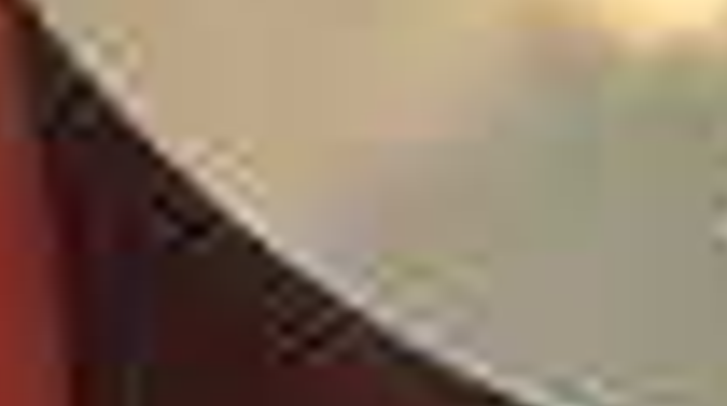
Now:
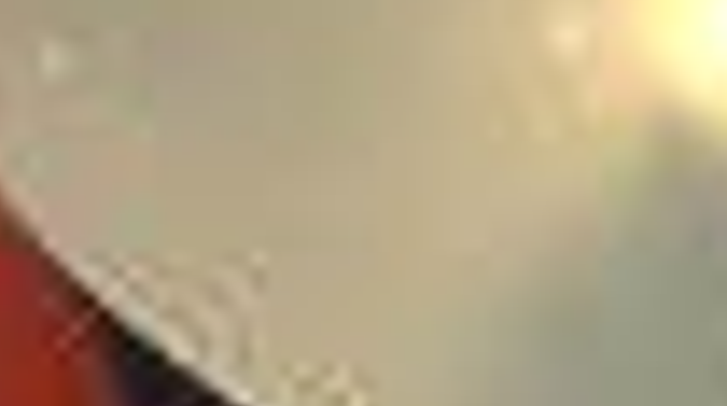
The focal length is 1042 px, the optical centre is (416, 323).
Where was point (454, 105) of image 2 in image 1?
out of view
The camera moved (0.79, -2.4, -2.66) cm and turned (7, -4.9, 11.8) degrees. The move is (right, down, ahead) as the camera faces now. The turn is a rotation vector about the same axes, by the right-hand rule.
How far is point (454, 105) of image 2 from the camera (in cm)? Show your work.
Same point in image 1: out of view, so can't triangulate
Depth by eye ≈ 34.7 cm
